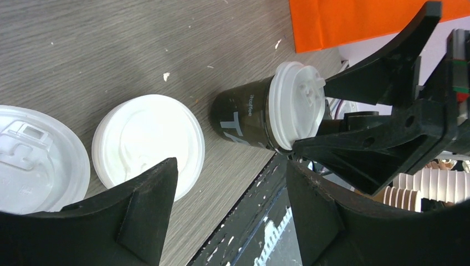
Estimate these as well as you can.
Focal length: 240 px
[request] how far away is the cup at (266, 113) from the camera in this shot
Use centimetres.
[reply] The camera is 21.8 cm from the cup at (266, 113).
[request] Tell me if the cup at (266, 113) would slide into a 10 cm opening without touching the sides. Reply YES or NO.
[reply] YES
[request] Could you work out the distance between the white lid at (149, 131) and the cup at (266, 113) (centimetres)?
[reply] Around 10.3 cm, point to point.
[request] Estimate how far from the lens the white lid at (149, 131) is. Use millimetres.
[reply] The depth is 200 mm.
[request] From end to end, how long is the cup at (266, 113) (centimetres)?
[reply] Roughly 12.3 cm.
